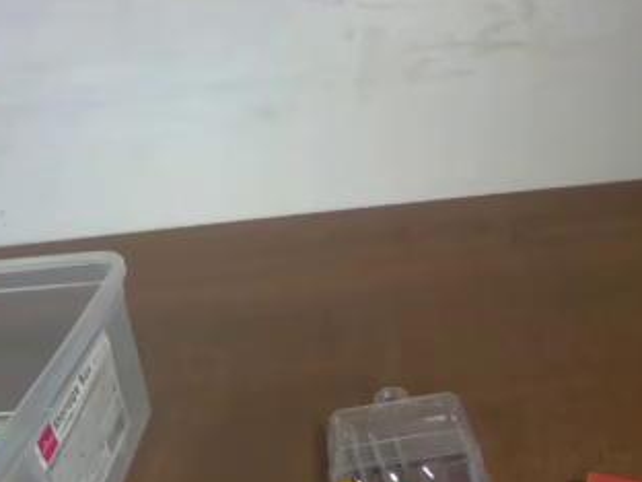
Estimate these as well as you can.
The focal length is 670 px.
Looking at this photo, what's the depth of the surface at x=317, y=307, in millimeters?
I'd say 479 millimetres.
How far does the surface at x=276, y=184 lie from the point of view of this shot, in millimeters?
That's 623 millimetres.
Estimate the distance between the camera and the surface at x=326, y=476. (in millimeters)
I'd say 330 millimetres.
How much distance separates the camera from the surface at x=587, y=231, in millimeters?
The depth is 523 millimetres.
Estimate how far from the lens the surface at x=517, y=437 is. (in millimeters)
I'd estimate 333 millimetres.
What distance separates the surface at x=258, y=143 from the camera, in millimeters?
I'd say 606 millimetres.
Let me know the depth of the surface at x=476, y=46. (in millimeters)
The depth is 557 millimetres.
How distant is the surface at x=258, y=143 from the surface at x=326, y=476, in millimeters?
Approximately 349 millimetres.
